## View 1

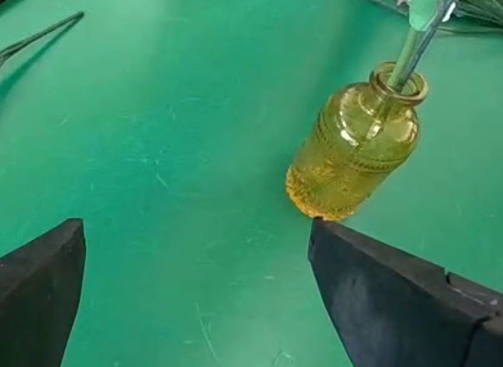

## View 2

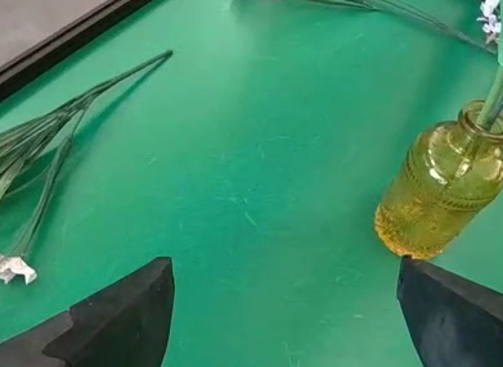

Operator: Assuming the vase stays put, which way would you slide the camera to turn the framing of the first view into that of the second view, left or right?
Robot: left
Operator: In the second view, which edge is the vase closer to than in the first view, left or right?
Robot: right
